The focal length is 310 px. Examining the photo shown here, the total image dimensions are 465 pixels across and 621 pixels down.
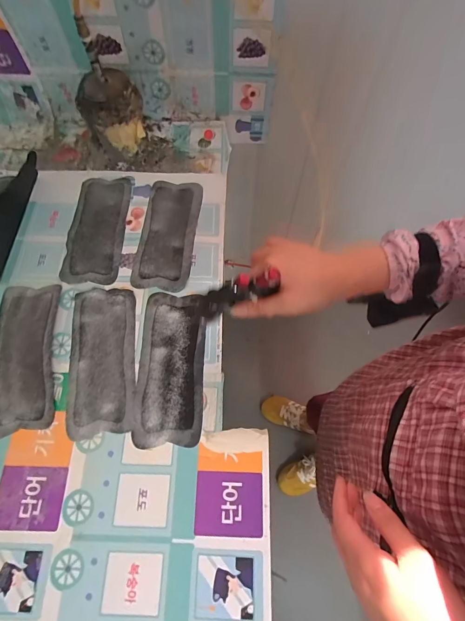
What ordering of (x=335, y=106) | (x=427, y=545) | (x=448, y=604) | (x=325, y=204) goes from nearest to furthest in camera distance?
(x=448, y=604) < (x=427, y=545) < (x=335, y=106) < (x=325, y=204)

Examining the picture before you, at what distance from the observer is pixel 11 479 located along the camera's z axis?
41.6 centimetres

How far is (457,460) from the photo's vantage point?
264mm

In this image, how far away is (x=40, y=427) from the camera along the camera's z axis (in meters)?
0.43

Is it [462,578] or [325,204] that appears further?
[325,204]

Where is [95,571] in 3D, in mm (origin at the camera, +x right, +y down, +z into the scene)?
(-167, 317, 383)

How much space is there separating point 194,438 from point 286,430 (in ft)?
2.56

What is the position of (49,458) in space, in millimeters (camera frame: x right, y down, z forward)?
(-246, 198, 423)

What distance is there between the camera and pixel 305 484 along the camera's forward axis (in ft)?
3.40

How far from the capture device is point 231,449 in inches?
16.96

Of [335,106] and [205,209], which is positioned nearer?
[205,209]

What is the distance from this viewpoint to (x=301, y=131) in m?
0.71

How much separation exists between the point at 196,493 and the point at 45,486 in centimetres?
19.8

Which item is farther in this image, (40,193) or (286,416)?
(286,416)

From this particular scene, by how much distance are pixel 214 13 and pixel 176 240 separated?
1.175 feet

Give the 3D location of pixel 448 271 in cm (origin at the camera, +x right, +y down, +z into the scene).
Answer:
(19.8, -3.6, 28.8)

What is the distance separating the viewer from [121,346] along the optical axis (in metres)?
0.48

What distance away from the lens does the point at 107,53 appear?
0.55m

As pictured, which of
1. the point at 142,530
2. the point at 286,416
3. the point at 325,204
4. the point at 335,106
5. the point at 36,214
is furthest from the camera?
the point at 286,416

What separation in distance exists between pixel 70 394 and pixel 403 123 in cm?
88.8

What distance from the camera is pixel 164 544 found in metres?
0.39

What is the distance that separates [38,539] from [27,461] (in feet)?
0.31

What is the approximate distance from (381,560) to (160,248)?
48.2 cm
